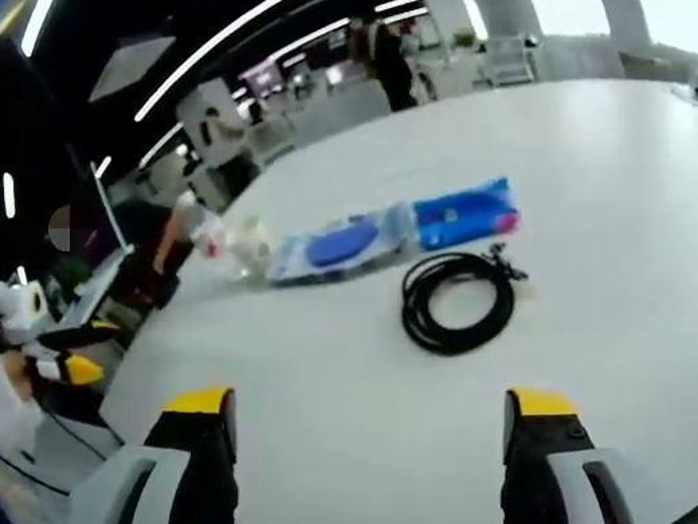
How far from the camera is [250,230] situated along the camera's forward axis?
16.86 inches

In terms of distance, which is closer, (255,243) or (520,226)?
(520,226)

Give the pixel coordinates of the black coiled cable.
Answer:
[458,300]

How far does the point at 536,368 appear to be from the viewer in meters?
0.17

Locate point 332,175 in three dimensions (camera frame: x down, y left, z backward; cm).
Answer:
(-21.8, 4.3, -69.2)

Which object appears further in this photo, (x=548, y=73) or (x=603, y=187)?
(x=548, y=73)

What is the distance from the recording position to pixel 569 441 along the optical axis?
0.05 metres

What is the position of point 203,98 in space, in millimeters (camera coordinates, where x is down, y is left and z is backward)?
(-2606, 2370, -3578)

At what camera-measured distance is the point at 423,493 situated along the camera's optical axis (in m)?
0.14

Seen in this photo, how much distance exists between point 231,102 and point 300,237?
4.50 meters

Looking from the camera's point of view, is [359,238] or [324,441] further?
[359,238]

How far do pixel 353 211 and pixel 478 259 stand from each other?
0.884 ft

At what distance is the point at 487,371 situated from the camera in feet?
0.64

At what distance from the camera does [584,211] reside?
0.848 ft

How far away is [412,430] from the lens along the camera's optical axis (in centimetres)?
18.7

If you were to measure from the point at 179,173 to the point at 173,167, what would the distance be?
0.528 ft

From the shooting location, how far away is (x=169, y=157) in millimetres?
3834

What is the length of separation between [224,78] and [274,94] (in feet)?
4.08
